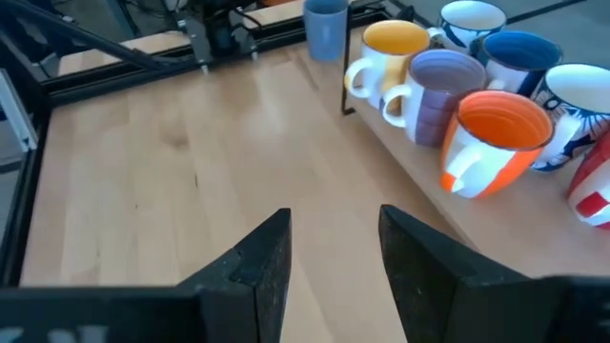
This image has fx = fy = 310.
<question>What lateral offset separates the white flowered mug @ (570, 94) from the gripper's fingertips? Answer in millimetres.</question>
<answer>right: 268 millimetres</answer>
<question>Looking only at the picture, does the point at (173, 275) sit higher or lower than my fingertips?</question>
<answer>lower</answer>
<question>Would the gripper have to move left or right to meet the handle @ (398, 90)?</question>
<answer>right</answer>
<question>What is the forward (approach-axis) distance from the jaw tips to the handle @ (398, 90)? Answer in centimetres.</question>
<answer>around 27.9 centimetres</answer>
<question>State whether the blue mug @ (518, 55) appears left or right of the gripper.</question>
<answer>right</answer>
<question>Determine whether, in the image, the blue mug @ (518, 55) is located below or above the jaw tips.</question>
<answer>above</answer>
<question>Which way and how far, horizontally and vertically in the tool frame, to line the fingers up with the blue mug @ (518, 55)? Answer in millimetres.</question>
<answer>right: 264 millimetres and up: 56 millimetres</answer>
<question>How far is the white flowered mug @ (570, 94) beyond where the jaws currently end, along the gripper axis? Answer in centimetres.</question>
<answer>around 23.7 centimetres</answer>
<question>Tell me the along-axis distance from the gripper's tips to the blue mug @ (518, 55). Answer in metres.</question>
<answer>around 0.331 metres</answer>
